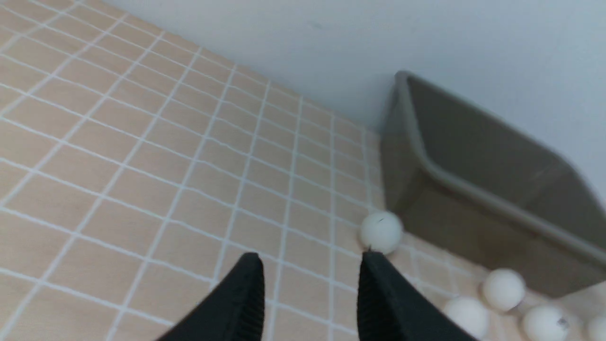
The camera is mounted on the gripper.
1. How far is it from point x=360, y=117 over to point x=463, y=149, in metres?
0.151 metres.
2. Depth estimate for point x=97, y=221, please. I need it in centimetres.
28.7 centimetres.
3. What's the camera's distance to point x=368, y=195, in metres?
0.475 metres.
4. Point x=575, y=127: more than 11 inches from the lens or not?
Yep.
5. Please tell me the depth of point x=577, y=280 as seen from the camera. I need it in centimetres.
47.4 centimetres.
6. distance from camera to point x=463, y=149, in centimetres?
60.0 centimetres.
